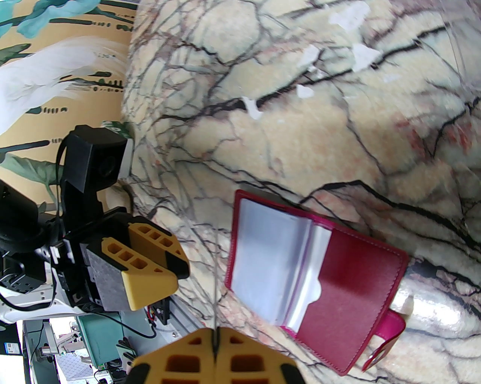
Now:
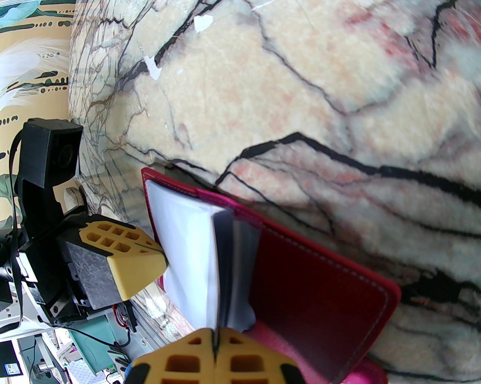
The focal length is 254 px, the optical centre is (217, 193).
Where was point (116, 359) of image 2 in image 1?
[124, 353]
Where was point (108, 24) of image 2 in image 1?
[194, 50]
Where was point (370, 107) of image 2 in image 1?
[398, 173]
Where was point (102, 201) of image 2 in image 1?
[161, 204]
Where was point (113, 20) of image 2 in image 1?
[202, 49]
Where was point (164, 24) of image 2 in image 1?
[267, 78]
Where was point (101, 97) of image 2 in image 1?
[180, 114]
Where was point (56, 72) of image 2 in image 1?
[110, 74]
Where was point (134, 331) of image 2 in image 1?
[165, 324]
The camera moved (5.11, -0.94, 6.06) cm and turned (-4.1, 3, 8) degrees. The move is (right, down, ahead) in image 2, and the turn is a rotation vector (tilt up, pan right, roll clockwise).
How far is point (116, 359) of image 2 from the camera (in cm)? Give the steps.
Same point in image 1: (124, 353)
Lens distortion: too large to triangulate
Estimated depth ≈ 60.7 cm
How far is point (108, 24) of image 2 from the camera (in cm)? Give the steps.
Same point in image 1: (194, 50)
Lens distortion: too large to triangulate
Estimated depth ≈ 21.4 cm
